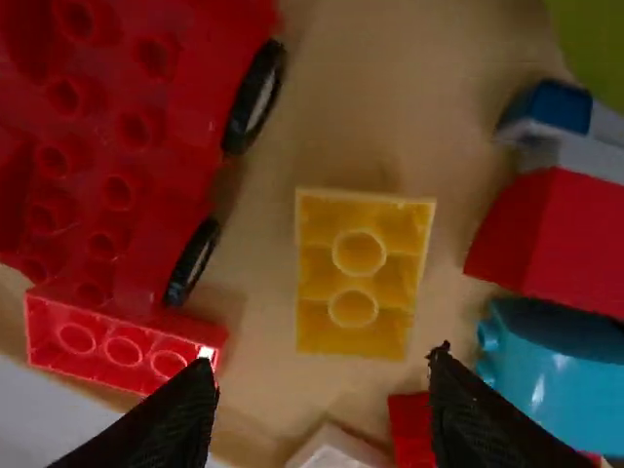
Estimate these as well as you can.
Using depth, how far is pixel (91,300) from the hollow red brick at (116,340)? (in millimeters) Tell me briefly.
~28 mm
For this image, is the hollow red brick at (116,340) less than 80 mm away from the camera? Return a boolean.
False
Estimate, in the real 3D scene, the distance from the blue brick at (551,370) to the yellow block at (356,273). (in millimeters) Tell me briefly.
Approximately 60 mm.
Compared with pixel (253,425), is the yellow block at (356,273) closer to the camera? Return a boolean.
True
Pixel (523,214) and pixel (263,122): distance? (in millimeters) Tell me briefly.
Close to 70 mm.
What's the straight distance from pixel (143,252) over to pixel (191,323)? (in millimeters) Tell me briefly.
Around 45 mm.
Which is nearer to us in this shot, the blue brick at (551,370) or pixel (231,428)? Tell me briefly.
The blue brick at (551,370) is in front.
